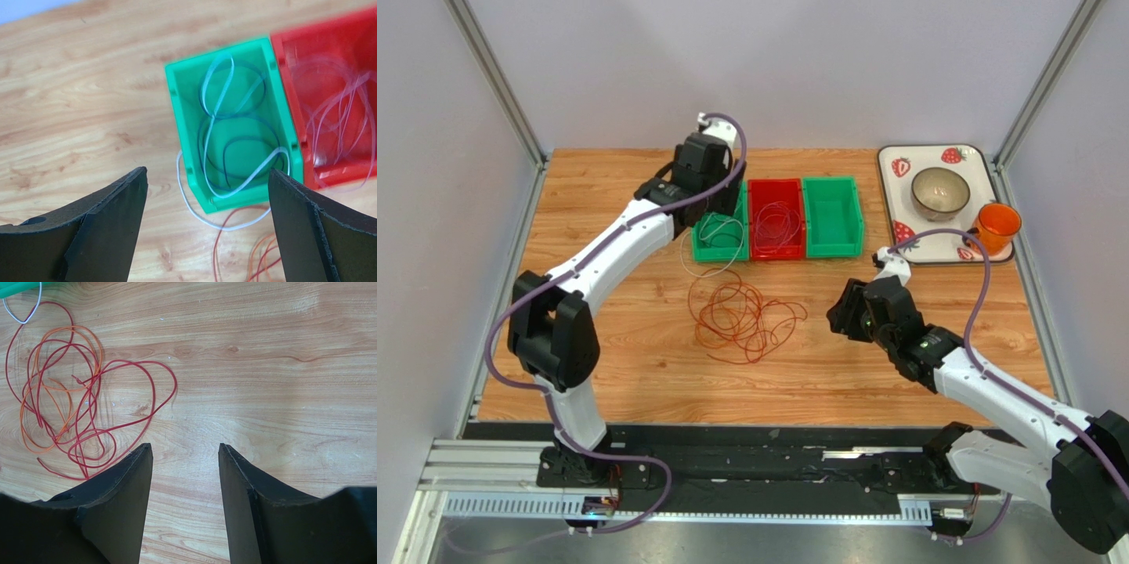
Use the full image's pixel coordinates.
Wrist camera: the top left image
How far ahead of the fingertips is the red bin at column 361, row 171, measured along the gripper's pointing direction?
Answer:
7.4 cm
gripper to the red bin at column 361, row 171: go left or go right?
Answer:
Right
